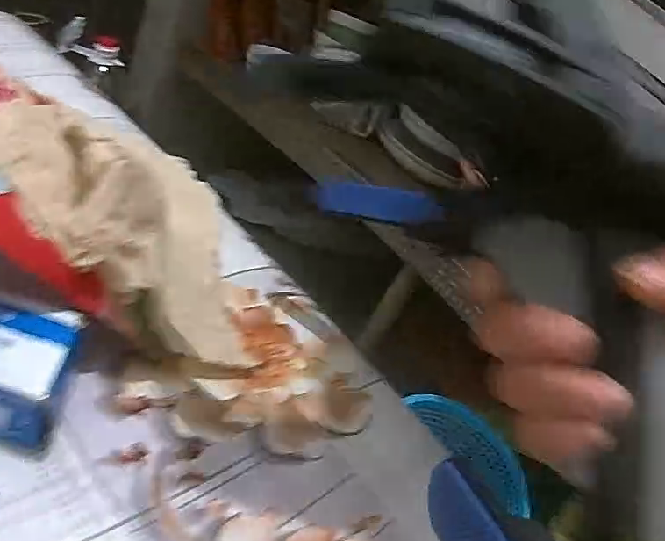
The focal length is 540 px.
When the spot at (x=579, y=339) and the spot at (x=299, y=421) are compared by distance to the camera, the closer is the spot at (x=579, y=339).
The spot at (x=72, y=241) lies at roughly 18 cm from the camera.
From where the picture was taken, the spot at (x=483, y=239) is about 17 cm away.
The spot at (x=483, y=239) and the spot at (x=171, y=427) are 14 cm apart.
As the crow flies, the spot at (x=436, y=273) to the spot at (x=299, y=421) is 51 cm.
The difference in camera distance, the spot at (x=171, y=427) minus the spot at (x=527, y=196), is 4 cm.
